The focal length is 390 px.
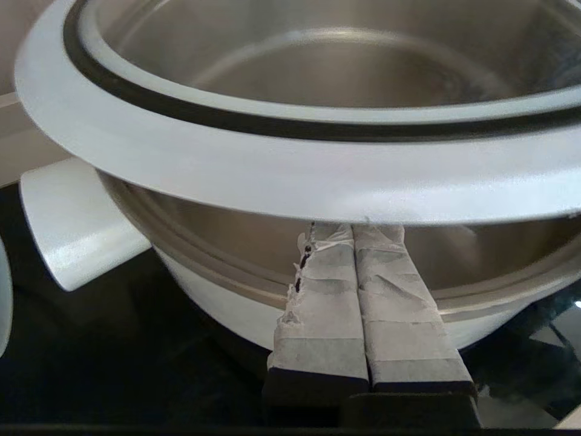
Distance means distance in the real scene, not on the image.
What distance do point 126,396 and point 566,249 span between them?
24.6cm

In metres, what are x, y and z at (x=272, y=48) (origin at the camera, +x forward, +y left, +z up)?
(0.337, 0.015, 0.144)

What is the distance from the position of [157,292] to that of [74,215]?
0.299 feet

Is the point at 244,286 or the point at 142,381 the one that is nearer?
the point at 244,286

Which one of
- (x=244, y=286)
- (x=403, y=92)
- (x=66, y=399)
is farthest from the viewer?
(x=403, y=92)

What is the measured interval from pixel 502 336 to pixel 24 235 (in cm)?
34.5

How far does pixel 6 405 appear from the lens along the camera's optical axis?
236 mm

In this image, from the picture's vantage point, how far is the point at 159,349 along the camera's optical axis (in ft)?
0.83

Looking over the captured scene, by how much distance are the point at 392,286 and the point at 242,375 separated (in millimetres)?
177

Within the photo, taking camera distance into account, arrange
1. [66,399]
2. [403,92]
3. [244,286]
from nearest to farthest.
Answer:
[244,286], [66,399], [403,92]

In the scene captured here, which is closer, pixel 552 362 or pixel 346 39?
pixel 552 362

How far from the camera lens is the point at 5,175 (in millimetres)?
342

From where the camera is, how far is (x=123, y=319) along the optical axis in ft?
0.86

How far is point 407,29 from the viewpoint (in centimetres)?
33.8

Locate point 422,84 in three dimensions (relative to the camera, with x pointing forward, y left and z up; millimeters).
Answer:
(339, -116, 117)

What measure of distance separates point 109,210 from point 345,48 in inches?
9.89

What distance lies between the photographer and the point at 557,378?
236mm

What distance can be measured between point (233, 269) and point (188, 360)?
0.419ft

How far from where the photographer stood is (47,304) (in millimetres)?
269

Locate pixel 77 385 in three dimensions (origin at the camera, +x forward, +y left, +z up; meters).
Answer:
(0.241, 0.127, -0.100)

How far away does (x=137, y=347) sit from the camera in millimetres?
253

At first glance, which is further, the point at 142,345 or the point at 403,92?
the point at 403,92

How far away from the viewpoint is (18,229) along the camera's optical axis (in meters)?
0.30
